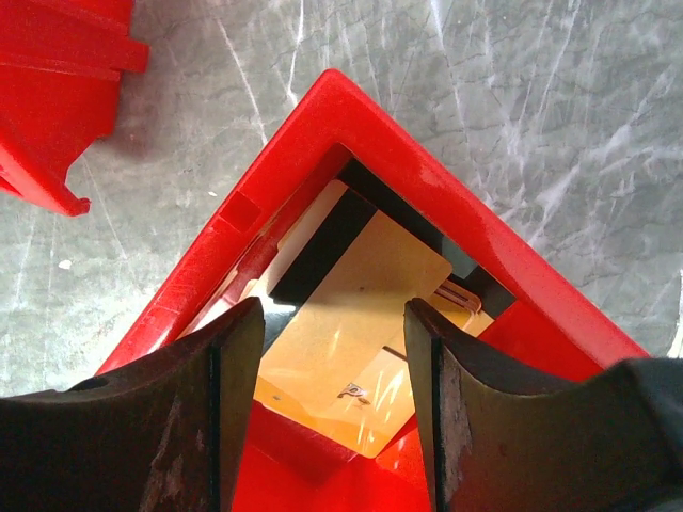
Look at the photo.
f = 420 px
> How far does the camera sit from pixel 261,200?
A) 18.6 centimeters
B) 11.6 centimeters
B
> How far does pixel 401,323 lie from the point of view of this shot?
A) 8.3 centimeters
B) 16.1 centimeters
B
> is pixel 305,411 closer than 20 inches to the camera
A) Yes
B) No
A
